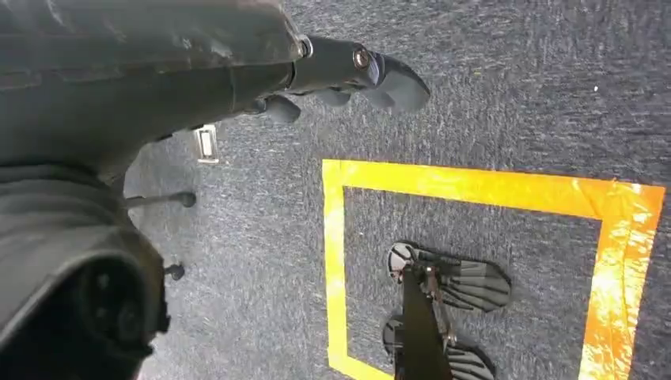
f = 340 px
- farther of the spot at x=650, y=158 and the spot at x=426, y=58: The spot at x=426, y=58
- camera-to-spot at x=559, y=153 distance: 49.4 centimetres
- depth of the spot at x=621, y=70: 43.7 centimetres
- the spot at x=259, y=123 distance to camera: 85.2 centimetres
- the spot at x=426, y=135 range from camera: 60.8 centimetres
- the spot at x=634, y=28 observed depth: 42.3 centimetres
